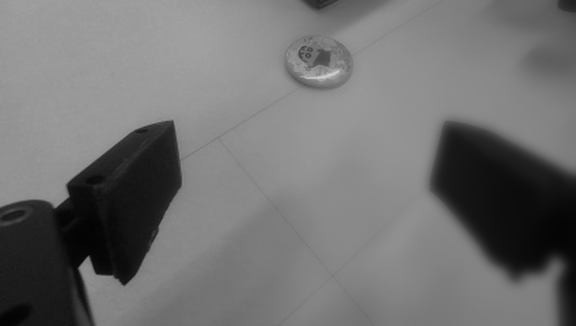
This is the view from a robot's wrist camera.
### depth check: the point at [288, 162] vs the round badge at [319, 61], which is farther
The round badge at [319, 61]

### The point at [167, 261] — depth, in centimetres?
13 cm

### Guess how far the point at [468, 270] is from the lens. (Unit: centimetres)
13 cm

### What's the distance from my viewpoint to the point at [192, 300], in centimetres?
12 cm

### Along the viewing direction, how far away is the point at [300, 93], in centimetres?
18 cm

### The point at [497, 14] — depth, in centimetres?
22 cm

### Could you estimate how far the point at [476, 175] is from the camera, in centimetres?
7 cm

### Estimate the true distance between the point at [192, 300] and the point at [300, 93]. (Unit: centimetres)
12 cm

